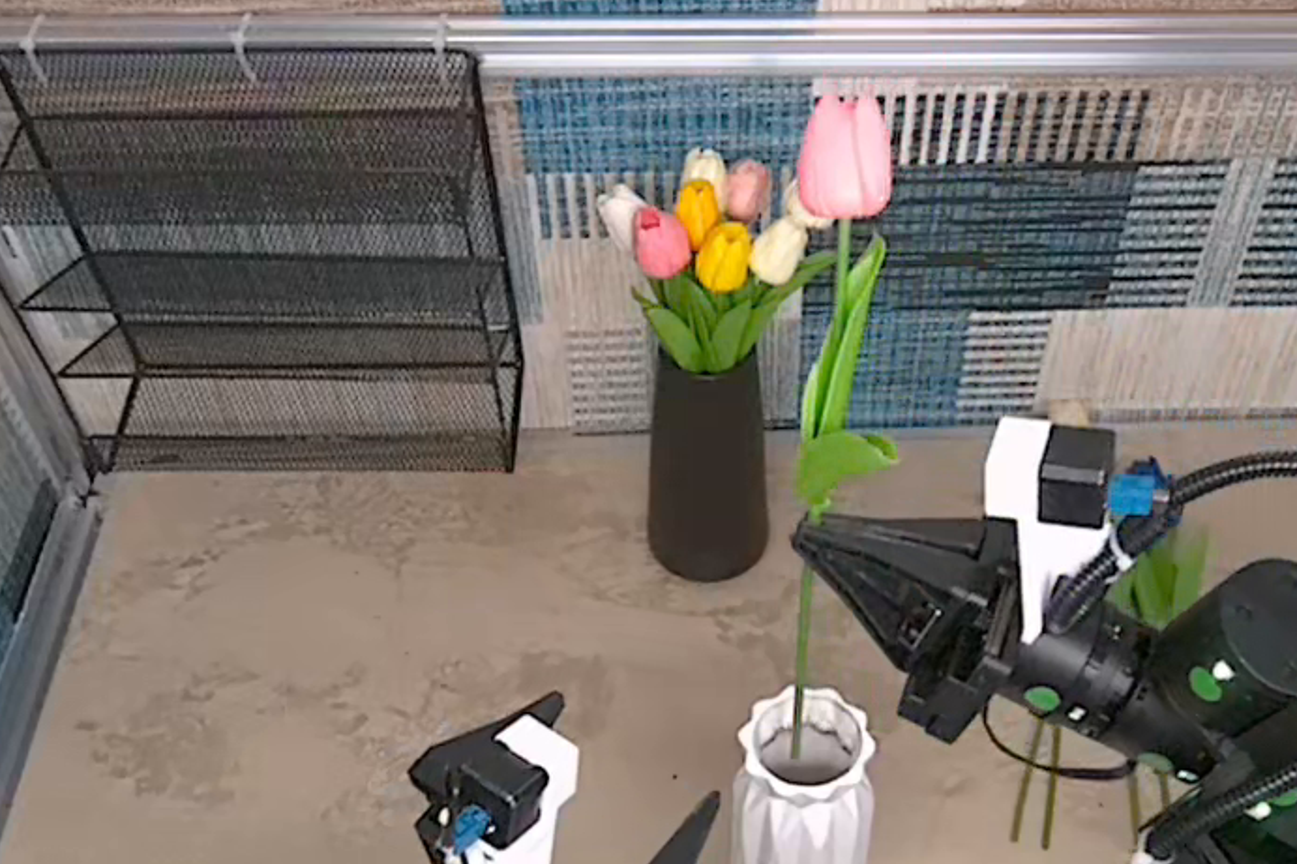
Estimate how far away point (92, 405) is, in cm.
122.6
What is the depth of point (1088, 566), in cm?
57.7
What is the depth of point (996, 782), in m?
1.029
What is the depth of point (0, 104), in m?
0.949
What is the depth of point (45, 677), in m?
1.101
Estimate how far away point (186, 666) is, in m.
1.087
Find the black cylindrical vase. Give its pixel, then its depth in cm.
(707, 491), 112.4 cm
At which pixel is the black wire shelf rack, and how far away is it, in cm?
(231, 261), 113.1 cm
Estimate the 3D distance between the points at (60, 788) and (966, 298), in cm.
79.8
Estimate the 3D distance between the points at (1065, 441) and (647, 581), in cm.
61.2
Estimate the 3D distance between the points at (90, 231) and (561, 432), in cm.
40.9
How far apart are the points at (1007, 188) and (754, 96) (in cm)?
21.6
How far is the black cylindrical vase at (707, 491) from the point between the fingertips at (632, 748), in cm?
44.9
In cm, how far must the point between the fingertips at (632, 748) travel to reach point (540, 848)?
11.5
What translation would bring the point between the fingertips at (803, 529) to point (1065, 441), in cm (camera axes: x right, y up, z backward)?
9.9, 3.2, 7.5
